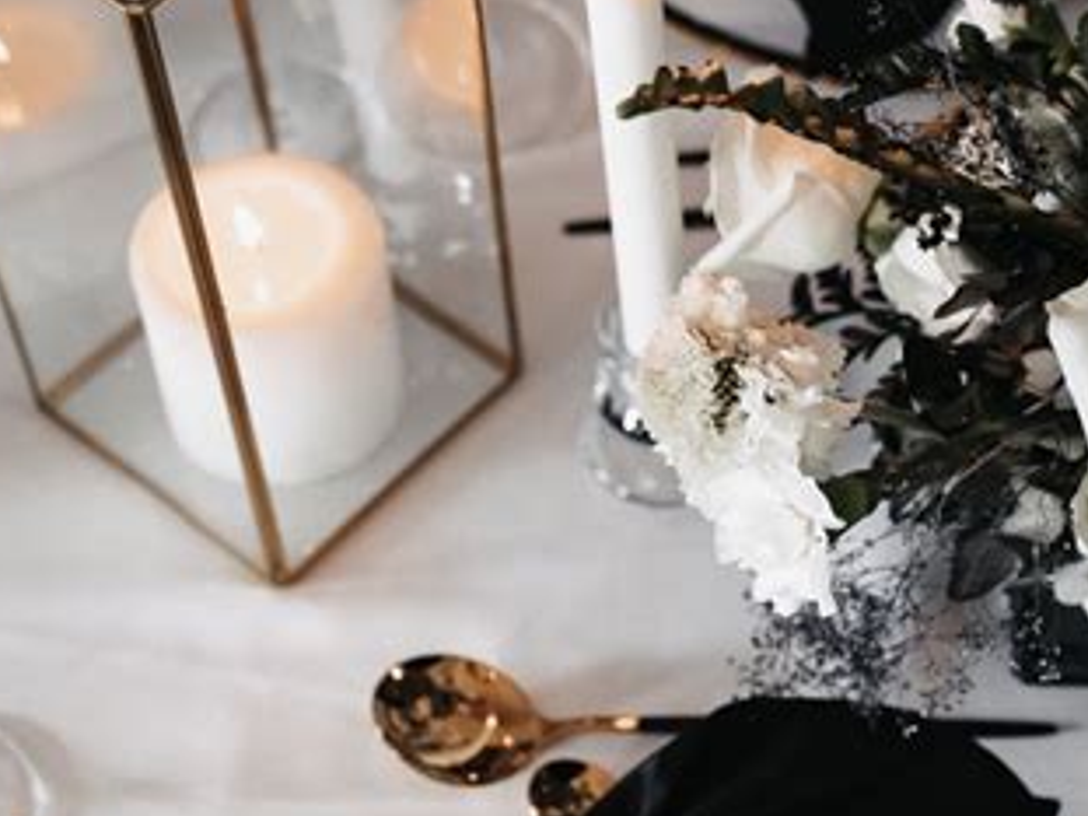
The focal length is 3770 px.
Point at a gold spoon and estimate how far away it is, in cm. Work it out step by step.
Location: (512, 723)
Edge pixels: (372, 716), (1051, 730)
Apparent span = √((1051 - 372)² + (730 - 716)²) = 679 px
True span ≈ 19.6 cm
Distance from the camera = focal length × true span / apparent span = 3770 × 19.6 / 679 = 108.8 cm
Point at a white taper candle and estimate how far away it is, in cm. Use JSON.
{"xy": [620, 71], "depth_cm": 99.2}
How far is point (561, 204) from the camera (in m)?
1.19
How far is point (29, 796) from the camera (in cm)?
108.9
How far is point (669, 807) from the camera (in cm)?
101.6
